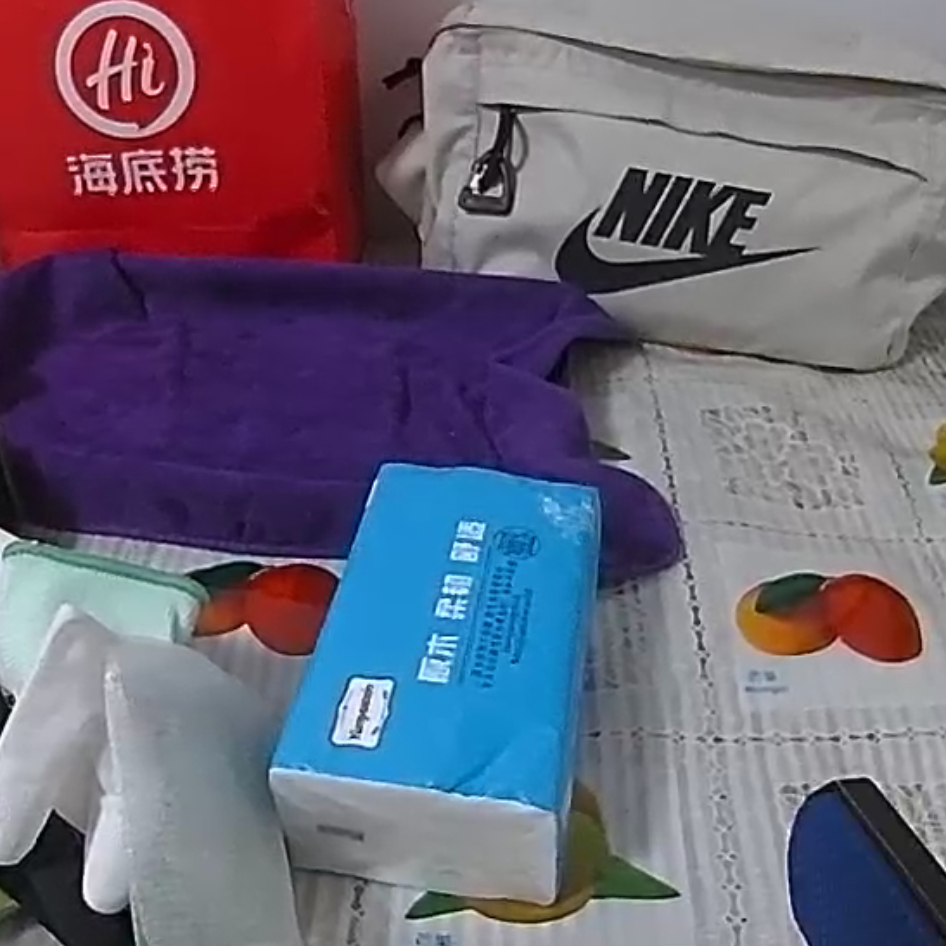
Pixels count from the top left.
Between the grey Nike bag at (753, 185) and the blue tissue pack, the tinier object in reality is the blue tissue pack.
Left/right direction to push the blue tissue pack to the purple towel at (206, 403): left.
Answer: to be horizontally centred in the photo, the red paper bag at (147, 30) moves right.
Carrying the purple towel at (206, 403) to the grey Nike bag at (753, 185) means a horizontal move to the right in the frame.
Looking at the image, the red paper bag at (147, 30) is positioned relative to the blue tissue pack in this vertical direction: up.
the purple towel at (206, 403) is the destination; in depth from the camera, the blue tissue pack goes farther
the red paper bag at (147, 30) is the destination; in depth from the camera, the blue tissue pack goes farther
